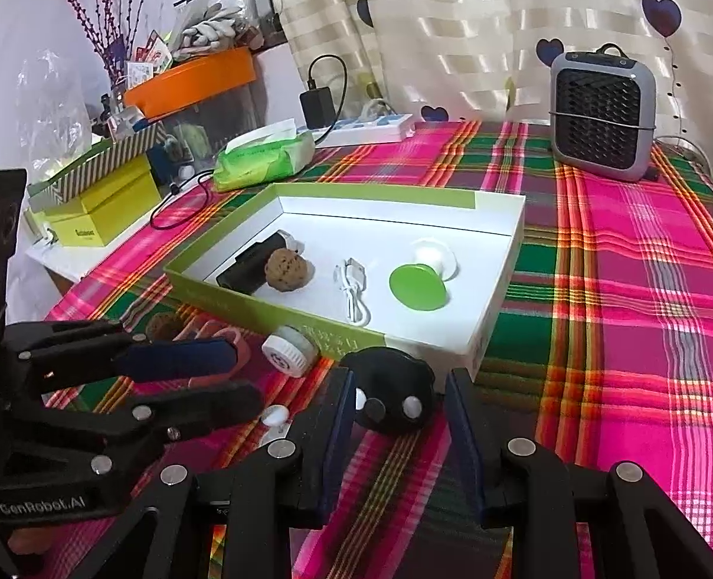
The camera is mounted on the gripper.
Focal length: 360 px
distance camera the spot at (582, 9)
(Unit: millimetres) The spot at (582, 9) sits about 308 millimetres away.
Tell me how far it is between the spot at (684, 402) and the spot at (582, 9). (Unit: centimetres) Around 49.9 centimetres.
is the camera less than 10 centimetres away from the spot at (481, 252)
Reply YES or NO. NO
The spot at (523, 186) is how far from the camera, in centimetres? The spot at (523, 186) sits about 31.8 centimetres away.
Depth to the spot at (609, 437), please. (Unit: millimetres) It's about 123 millimetres away.
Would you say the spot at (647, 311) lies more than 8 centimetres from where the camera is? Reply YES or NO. YES
